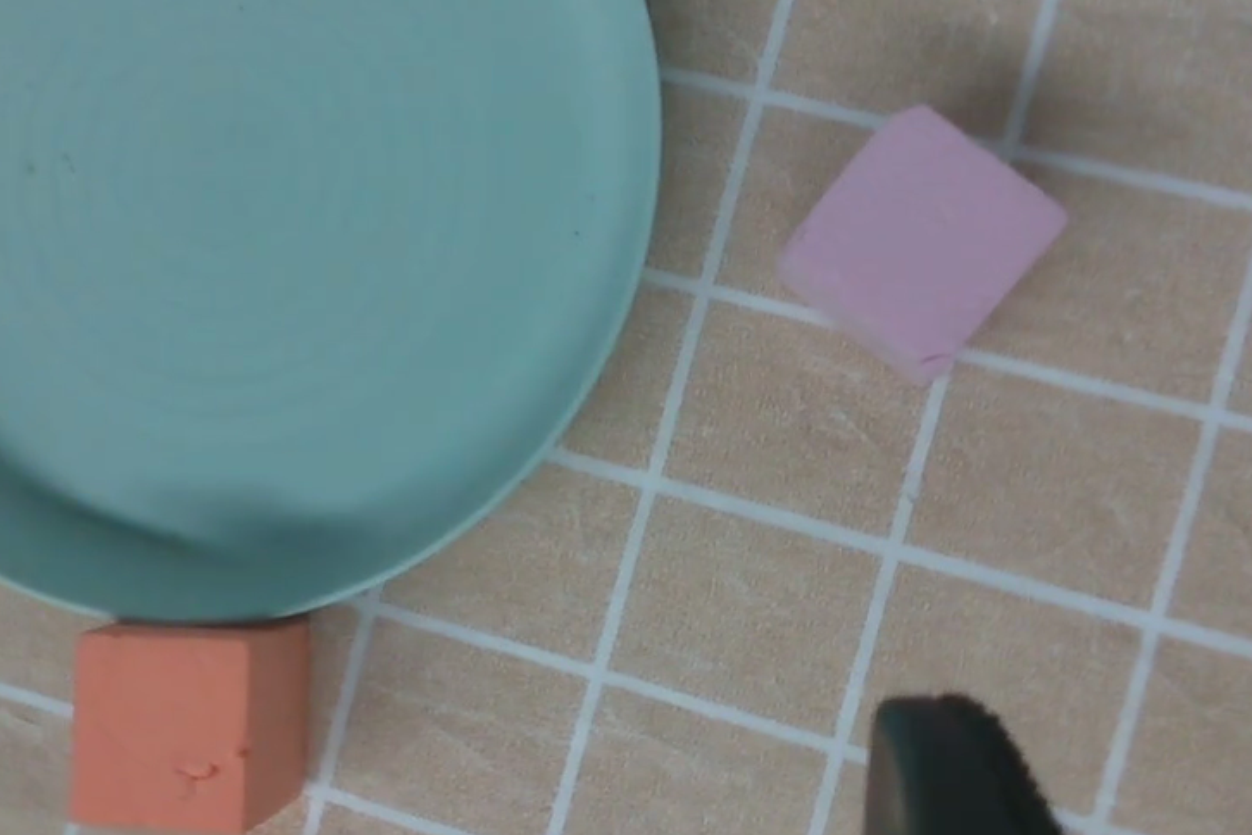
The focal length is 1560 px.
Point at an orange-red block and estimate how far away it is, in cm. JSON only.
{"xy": [190, 727], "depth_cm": 29.0}
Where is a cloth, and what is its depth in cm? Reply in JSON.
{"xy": [1139, 730], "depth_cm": 29.1}
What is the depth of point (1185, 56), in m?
0.293
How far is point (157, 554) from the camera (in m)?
0.322
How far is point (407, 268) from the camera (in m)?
0.318
